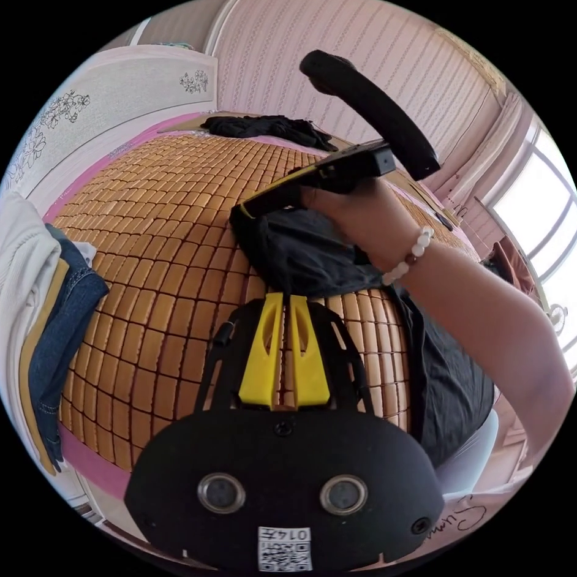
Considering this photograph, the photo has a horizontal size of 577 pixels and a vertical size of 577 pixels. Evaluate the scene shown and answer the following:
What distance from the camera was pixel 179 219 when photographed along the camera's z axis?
0.256 meters

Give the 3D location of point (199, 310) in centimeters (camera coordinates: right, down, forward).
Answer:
(-10.8, 2.6, 19.2)

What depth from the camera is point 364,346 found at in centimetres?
22.4

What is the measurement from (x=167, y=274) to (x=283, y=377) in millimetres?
200

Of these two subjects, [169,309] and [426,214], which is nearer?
[169,309]

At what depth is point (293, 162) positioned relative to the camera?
1.759 feet

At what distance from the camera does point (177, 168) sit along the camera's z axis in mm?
351

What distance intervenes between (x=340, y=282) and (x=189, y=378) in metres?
0.245

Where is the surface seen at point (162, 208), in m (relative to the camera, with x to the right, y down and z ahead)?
(-0.243, -0.156, 0.261)

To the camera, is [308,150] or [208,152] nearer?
[208,152]

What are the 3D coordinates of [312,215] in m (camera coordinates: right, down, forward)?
(0.050, -0.155, 0.349)

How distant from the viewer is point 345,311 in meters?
0.247

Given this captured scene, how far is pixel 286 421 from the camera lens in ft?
0.153

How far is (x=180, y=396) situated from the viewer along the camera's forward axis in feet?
0.454

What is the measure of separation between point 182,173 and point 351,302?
1.646 feet

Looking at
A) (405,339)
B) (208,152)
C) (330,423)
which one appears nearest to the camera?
(330,423)

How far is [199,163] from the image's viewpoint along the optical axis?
388mm

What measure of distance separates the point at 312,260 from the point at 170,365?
246 mm

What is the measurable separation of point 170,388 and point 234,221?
254 millimetres

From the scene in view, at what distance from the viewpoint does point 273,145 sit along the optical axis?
23.90 inches

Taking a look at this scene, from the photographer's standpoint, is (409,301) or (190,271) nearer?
(190,271)

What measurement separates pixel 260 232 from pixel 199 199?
0.573 feet

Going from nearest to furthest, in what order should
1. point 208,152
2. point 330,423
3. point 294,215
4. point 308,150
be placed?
1. point 330,423
2. point 294,215
3. point 208,152
4. point 308,150
